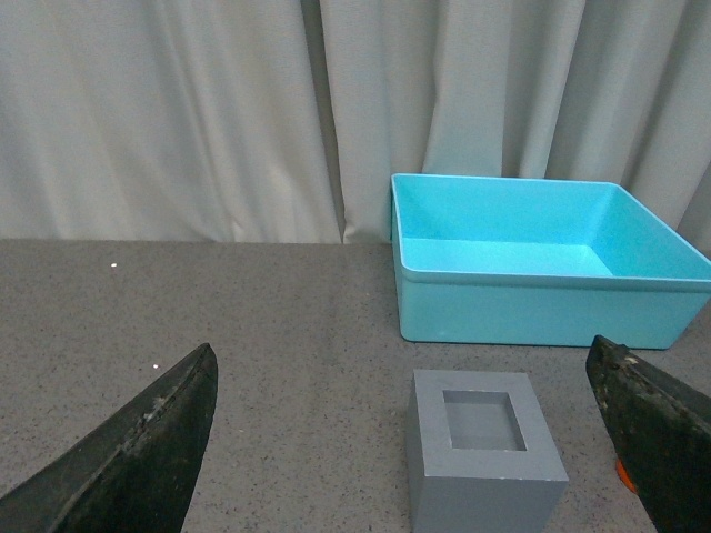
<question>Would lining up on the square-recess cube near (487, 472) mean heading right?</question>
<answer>Yes</answer>
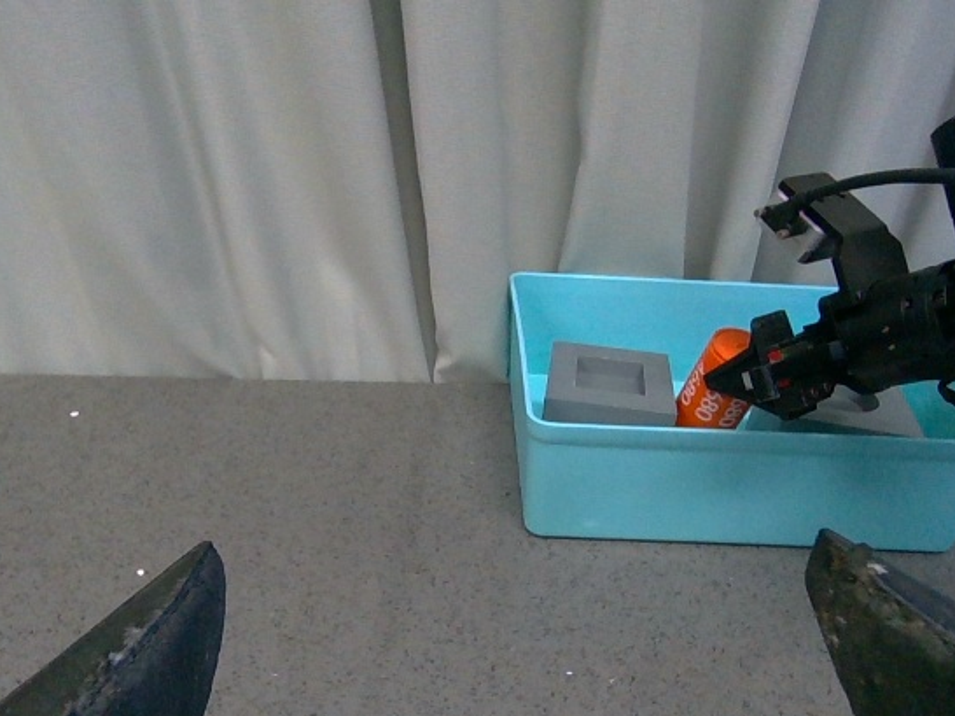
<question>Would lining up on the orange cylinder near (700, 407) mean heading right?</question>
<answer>Yes</answer>
